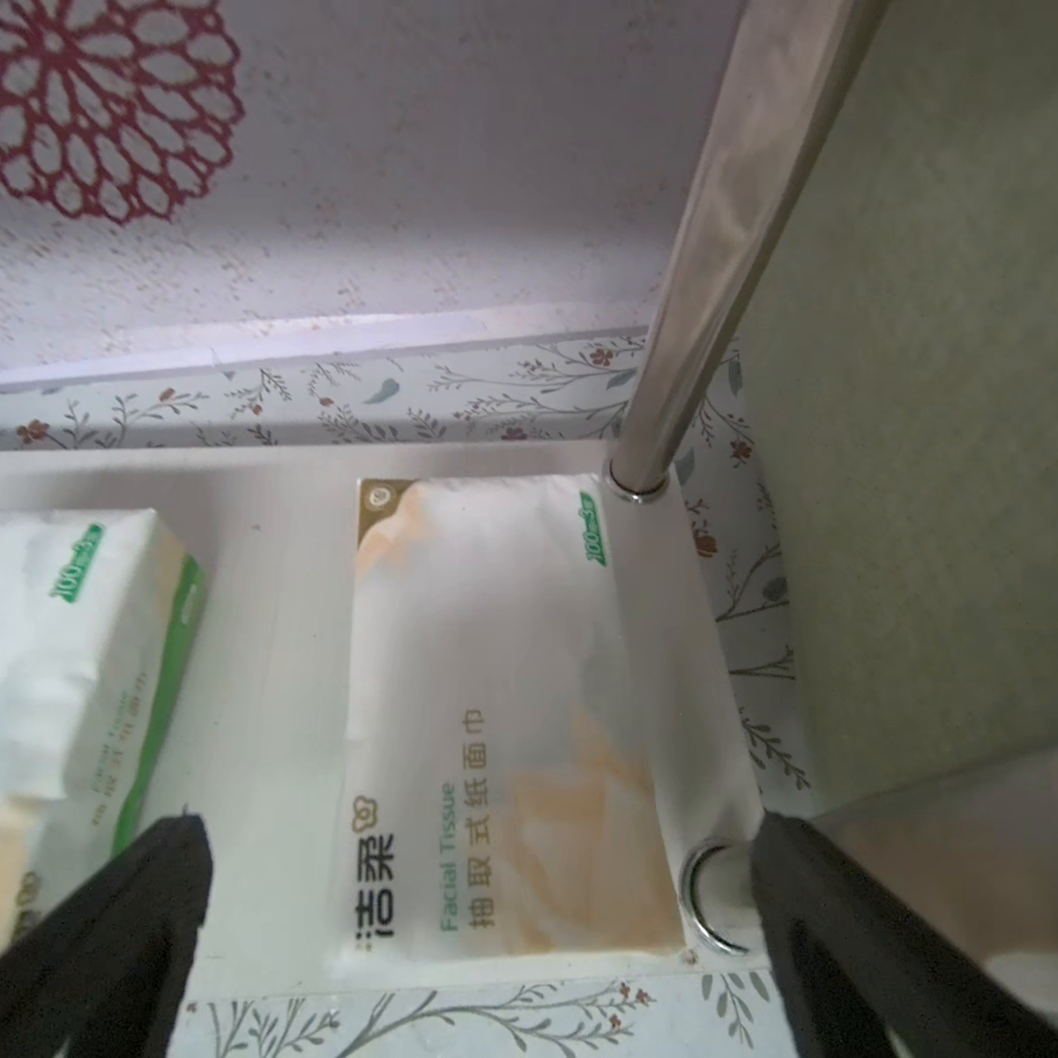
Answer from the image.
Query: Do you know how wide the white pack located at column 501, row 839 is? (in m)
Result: 0.083
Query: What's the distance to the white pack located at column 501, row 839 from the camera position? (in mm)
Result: 148
